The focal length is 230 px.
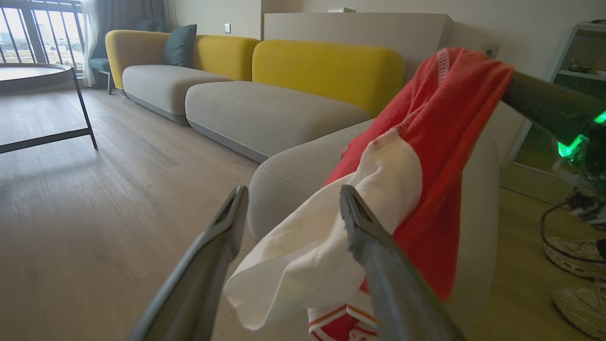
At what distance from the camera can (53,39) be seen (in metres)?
2.152

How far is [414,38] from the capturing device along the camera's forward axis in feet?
4.044

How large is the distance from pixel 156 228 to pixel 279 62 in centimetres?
121.3

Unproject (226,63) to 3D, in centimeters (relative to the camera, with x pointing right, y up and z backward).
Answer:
(-59.1, 77.8, -181.0)

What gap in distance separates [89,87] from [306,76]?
2493 mm

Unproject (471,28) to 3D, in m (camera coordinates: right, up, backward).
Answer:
(0.967, 0.761, -1.265)

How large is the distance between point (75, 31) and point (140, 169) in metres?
2.346

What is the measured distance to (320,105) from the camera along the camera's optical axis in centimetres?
113.1

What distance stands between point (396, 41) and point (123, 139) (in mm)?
1717

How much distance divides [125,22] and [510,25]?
3313mm

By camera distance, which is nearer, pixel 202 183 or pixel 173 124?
pixel 202 183

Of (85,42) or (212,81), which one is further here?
(85,42)

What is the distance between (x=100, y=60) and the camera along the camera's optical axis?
219.2 cm

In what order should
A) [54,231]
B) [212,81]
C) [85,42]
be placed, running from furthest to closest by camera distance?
[85,42] → [212,81] → [54,231]

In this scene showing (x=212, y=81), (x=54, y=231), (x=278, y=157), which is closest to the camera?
(x=278, y=157)

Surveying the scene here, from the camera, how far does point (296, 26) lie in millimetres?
1643

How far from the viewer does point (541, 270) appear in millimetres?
757

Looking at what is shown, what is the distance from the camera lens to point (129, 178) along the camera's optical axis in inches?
41.23

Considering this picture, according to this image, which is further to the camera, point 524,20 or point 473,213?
point 524,20

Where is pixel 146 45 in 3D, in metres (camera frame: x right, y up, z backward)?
(-1.391, 1.048, -2.020)

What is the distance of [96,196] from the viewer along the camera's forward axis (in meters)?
0.912

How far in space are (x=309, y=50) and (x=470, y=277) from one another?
1357mm

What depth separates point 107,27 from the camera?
2284 millimetres
